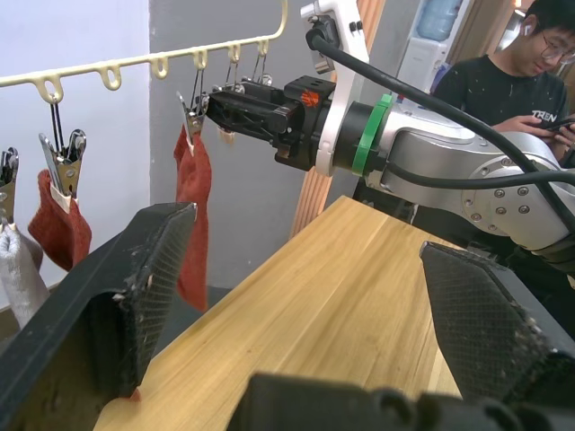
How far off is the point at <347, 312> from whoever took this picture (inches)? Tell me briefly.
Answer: Roughly 16.5 inches.
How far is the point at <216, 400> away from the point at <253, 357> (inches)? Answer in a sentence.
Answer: It comes to 2.3 inches.
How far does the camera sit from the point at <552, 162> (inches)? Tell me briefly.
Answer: Looks like 7.7 inches.
